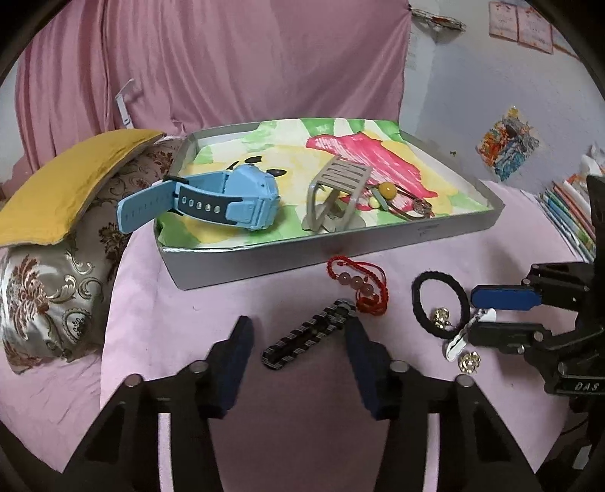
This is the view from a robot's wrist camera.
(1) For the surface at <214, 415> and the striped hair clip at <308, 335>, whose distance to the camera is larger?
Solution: The striped hair clip at <308, 335>.
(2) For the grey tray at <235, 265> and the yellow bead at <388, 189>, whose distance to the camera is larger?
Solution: The yellow bead.
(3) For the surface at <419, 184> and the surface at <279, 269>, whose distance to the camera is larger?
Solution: The surface at <419, 184>.
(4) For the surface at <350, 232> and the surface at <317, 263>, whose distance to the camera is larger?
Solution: The surface at <317, 263>.
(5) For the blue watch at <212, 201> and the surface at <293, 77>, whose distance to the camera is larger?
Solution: The surface at <293, 77>.
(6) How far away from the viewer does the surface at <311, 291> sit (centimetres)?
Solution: About 14.3 cm.
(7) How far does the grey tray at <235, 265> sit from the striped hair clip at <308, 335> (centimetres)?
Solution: About 5.6 cm.
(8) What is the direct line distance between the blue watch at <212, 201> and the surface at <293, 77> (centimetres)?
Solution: About 116.2 cm.
